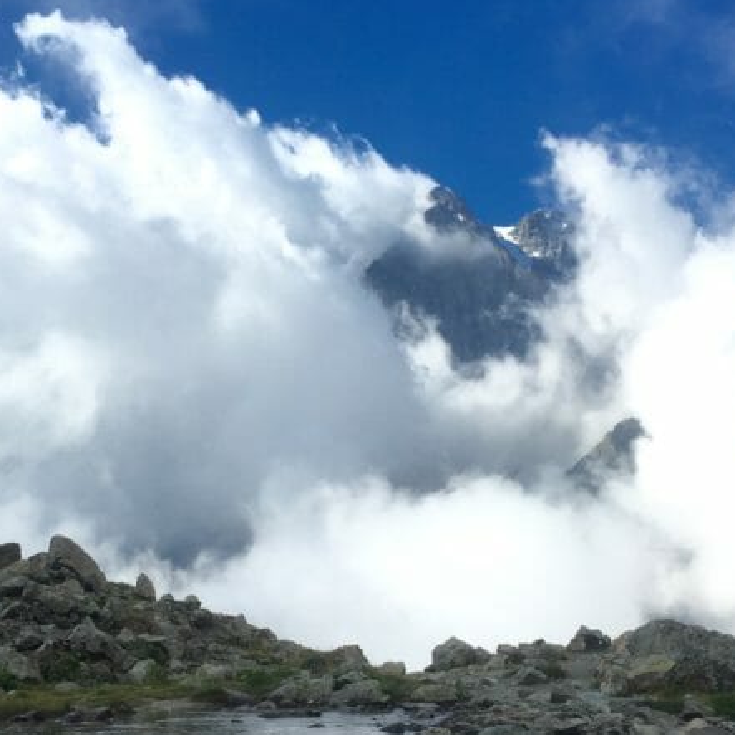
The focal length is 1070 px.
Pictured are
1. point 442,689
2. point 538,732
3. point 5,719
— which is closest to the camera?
point 538,732

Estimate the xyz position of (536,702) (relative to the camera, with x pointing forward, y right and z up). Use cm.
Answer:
(6669, 1045, -2076)

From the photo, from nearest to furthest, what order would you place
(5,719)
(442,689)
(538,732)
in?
(538,732) → (5,719) → (442,689)

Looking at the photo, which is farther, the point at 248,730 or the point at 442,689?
the point at 442,689

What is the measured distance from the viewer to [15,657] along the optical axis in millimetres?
75893

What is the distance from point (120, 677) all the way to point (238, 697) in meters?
11.2

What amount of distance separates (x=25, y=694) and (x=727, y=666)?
48.6m

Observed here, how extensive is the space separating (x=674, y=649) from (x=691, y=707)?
1657 centimetres

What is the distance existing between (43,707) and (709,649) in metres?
46.6

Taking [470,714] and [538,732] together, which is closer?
[538,732]

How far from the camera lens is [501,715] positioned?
59.5 metres

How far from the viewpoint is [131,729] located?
2315 inches

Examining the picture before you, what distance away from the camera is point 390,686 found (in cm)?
7930

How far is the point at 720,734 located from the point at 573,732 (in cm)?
778

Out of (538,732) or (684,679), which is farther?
(684,679)

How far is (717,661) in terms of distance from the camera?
77165 mm

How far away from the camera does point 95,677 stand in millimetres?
78270

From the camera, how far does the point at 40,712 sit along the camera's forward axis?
63.6 metres

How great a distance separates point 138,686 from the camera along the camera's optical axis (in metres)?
77.0

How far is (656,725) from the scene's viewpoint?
5047cm

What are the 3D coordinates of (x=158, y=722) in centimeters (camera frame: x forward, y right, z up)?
(6236, -1220, -2074)

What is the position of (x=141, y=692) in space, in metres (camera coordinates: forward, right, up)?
(73.44, -15.52, -22.38)

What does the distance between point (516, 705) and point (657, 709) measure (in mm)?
8685
